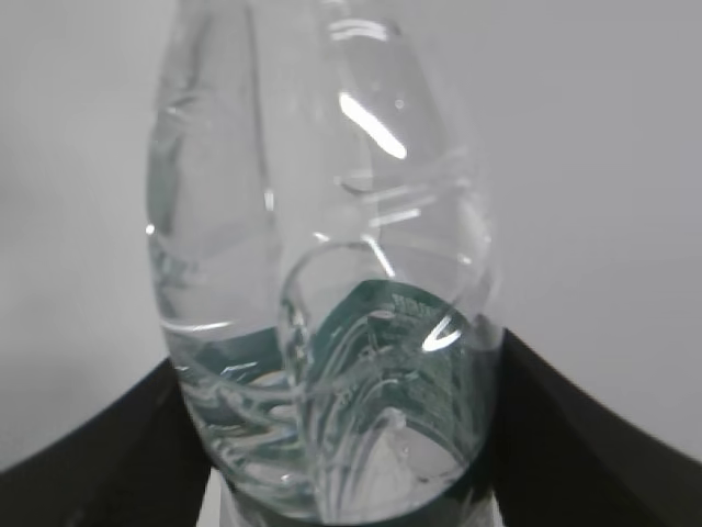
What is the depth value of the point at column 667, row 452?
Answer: 7.3 centimetres
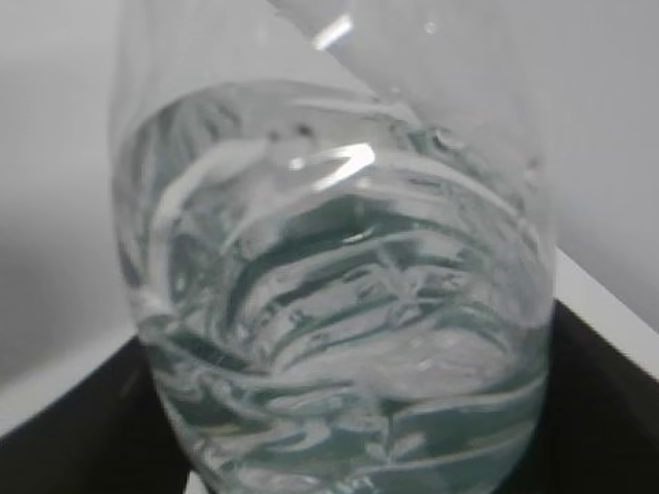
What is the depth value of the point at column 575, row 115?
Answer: 35.8 centimetres
